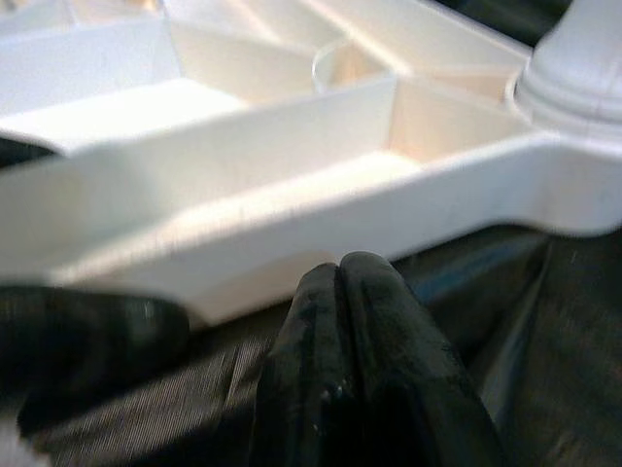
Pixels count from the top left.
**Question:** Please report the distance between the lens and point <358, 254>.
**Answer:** about 9.2 centimeters

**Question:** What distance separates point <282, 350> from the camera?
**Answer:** about 6.3 centimeters

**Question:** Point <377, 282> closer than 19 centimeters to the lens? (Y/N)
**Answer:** Y

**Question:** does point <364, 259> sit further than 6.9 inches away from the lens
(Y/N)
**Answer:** N

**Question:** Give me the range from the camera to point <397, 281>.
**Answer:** about 7.7 centimeters

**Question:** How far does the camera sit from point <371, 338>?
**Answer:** about 6.3 centimeters

